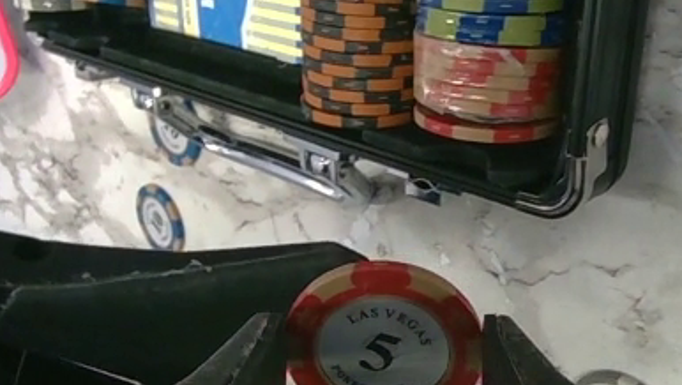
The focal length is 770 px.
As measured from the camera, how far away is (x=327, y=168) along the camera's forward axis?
254 millimetres

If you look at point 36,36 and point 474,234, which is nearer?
point 474,234

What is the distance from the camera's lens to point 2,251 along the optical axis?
19.1cm

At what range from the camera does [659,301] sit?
0.21 m

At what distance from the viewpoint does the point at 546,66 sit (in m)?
0.18

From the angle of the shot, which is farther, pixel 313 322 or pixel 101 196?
pixel 101 196

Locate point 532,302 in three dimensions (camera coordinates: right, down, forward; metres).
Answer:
(0.063, 0.036, 0.247)

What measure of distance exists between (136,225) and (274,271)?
0.912 ft

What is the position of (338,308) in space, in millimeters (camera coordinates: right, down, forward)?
(0, 22, 145)

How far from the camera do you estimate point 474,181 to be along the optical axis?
204 mm

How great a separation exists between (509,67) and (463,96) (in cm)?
1.3

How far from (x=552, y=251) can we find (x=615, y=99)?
0.07 metres

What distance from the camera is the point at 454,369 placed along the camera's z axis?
147 mm

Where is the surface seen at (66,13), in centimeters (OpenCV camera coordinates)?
(-11.7, -7.7, 34.8)

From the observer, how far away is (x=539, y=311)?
0.25 metres

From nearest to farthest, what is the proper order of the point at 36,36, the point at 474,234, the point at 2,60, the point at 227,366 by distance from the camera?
the point at 227,366 < the point at 474,234 < the point at 36,36 < the point at 2,60

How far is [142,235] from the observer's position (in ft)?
1.43

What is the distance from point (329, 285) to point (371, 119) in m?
0.08

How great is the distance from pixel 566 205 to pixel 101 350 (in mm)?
120

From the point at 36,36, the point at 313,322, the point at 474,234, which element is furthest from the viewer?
the point at 36,36

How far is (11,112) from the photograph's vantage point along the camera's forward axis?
1.700 feet

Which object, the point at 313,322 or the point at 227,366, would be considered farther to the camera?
the point at 313,322

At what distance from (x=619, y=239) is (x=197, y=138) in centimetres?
19.3
